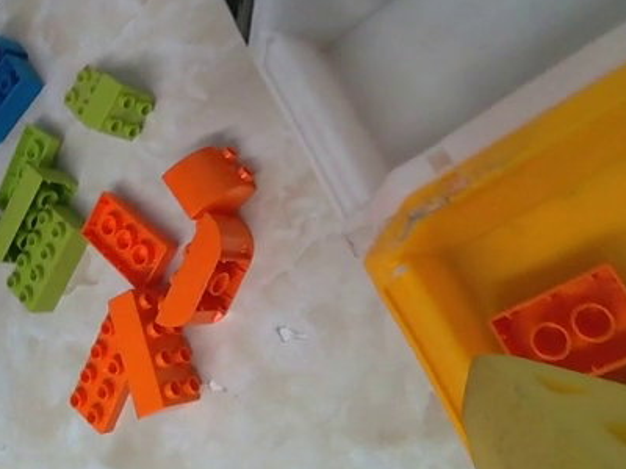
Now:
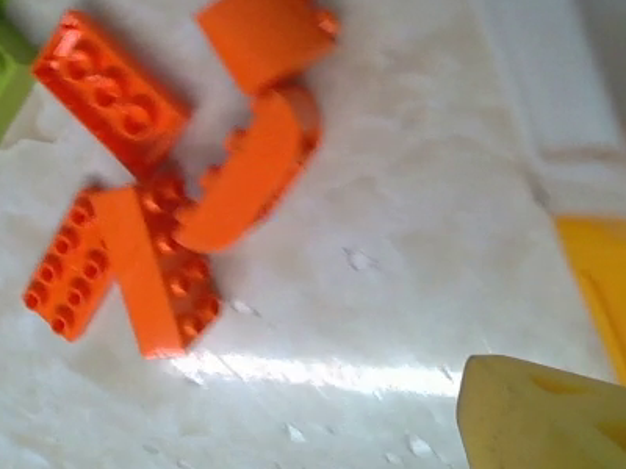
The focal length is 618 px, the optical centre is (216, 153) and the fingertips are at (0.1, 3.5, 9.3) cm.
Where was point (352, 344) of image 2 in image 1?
[290, 404]
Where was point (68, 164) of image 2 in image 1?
[104, 297]
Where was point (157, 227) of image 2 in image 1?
[147, 318]
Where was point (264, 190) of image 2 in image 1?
[204, 276]
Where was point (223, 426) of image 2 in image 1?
out of view
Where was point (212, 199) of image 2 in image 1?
[174, 288]
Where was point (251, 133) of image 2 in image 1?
[194, 242]
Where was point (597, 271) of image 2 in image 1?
[389, 288]
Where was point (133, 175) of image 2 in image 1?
[138, 291]
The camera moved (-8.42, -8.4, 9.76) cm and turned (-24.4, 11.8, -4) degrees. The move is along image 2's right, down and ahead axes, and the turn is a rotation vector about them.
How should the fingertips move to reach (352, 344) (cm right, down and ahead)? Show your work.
Match in image 1: (290, 404)
Lens distortion: small
Without the rotation = (290, 404) rotated by (24.4, -11.8, 4) degrees = (152, 127)
Parallax in y = 127 − 344 = -217 px
Pixels from centre = 127 − 153 = -26 px
Depth = (focal length × move down − pixels from centre × move ahead) ÷ parallax = (618 × (-8.4) − (-26) × 9.76) ÷ (-217) = (-5191.2 − (-253.76)) ÷ (-217) = -4937.44 ÷ (-217) = 22.8 cm
Right of the camera = (x − centre x) × depth ÷ focal length = (352 − 216) × 22.8 ÷ 618 = 5.0 cm
Down from the camera = (y − centre y) × depth ÷ focal length = (344 − 153) × 22.8 ÷ 618 = 7.0 cm
From the fingertips = (right, down, depth) − fingertips = (5.0, 7.0, 22.8) − (0.1, 3.5, 9.3) = (4.9, 3.5, 13.5) cm
Would the fingertips close on that exact spot? no
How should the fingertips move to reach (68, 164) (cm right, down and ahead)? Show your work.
Match in image 1: (104, 297)
Lens distortion: small
Without the rotation = (104, 297) rotated by (24.4, -11.8, 4) degrees = (-36, 16)
Parallax in y = 16 − 164 = -148 px
Pixels from centre = 16 − 153 = -137 px
Depth = (focal length × move down − pixels from centre × move ahead) ÷ parallax = (618 × (-8.4) − (-137) × 9.76) ÷ (-148) = (-5191.2 − (-1337.12)) ÷ (-148) = -3854.08 ÷ (-148) = 26.0 cm
Right of the camera = (x − centre x) × depth ÷ focal length = (68 − 216) × 26.0 ÷ 618 = -6.2 cm
Down from the camera = (y − centre y) × depth ÷ focal length = (164 − 153) × 26.0 ÷ 618 = 0.5 cm
From the fingertips = (right, down, depth) − fingertips = (-6.2, 0.5, 26.0) − (0.1, 3.5, 9.3) = (-6.3, -3.0, 16.7) cm
Would the fingertips close on that exact spot? no
